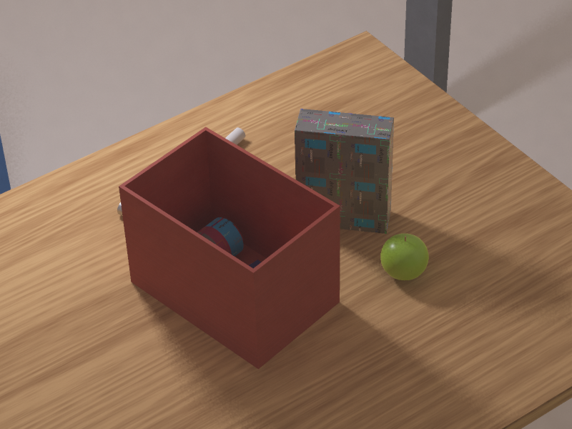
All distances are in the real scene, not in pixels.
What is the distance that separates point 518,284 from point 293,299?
1.345 ft

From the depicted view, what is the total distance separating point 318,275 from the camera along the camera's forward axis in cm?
246.2

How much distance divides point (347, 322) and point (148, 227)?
14.48 inches

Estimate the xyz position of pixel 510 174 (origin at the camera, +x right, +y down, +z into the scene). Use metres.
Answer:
(0.413, -0.074, 2.789)

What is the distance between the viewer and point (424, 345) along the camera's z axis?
2.483 meters

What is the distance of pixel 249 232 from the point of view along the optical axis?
2.632 meters

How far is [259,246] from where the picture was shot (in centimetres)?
263.3

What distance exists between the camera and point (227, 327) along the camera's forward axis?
2.452m

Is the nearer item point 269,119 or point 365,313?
point 365,313

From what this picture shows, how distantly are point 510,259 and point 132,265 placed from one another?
650 millimetres

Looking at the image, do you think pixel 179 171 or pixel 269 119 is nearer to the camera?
pixel 179 171

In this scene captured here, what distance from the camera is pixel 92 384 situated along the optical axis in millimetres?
2438

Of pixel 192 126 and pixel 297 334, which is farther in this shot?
pixel 192 126

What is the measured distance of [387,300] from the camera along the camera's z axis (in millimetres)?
2560

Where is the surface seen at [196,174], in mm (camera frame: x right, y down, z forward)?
(-153, -68, 2594)

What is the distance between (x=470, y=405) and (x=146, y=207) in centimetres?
60.1

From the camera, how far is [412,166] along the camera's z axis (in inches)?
110.61
